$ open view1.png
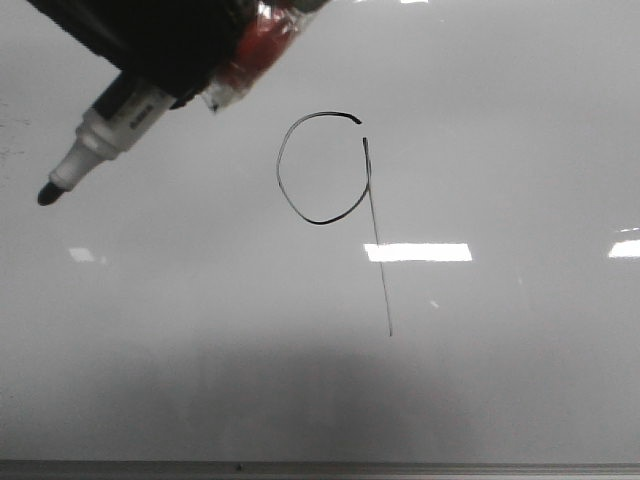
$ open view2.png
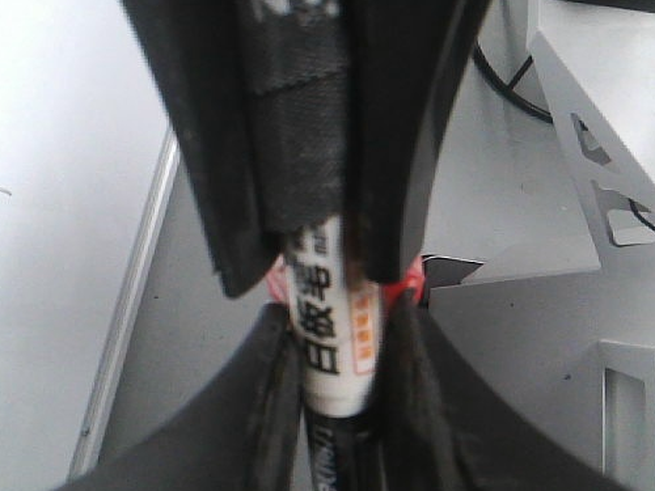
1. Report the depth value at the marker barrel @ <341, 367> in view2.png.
Roughly 10 cm
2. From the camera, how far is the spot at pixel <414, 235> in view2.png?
Roughly 9 cm
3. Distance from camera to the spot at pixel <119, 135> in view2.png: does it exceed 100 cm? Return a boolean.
False
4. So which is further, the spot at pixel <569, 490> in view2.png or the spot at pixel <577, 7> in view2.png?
The spot at pixel <577, 7> in view2.png
